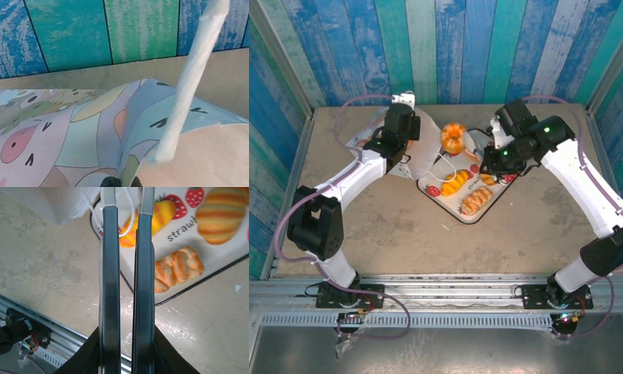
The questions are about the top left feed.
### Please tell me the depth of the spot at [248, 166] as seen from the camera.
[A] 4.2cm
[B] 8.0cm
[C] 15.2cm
[C]

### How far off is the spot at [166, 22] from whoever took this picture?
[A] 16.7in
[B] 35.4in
[A]

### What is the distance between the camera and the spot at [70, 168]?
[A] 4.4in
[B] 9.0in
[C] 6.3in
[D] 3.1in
[C]

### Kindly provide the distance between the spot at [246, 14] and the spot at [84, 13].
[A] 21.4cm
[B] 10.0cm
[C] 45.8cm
[A]

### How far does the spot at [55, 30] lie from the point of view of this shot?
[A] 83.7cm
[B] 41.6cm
[B]

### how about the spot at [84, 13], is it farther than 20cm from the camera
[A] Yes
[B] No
[A]

